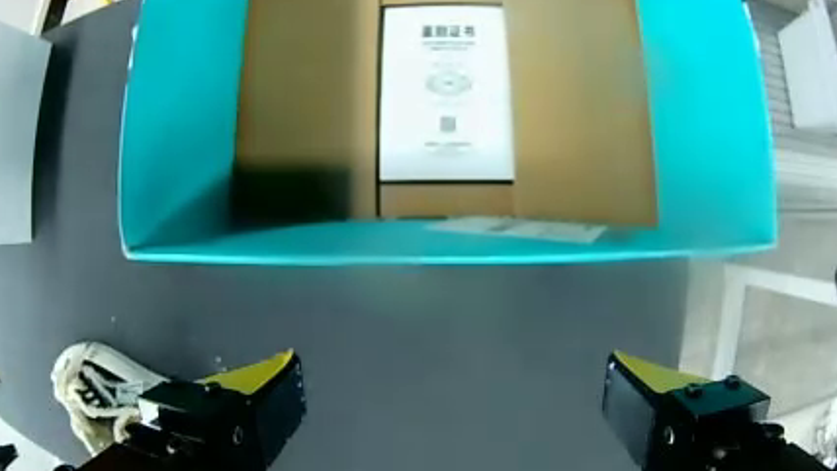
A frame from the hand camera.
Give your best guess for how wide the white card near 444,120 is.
11.3 cm

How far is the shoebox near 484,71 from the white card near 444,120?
5.6 cm

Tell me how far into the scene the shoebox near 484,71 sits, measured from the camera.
34.7 cm

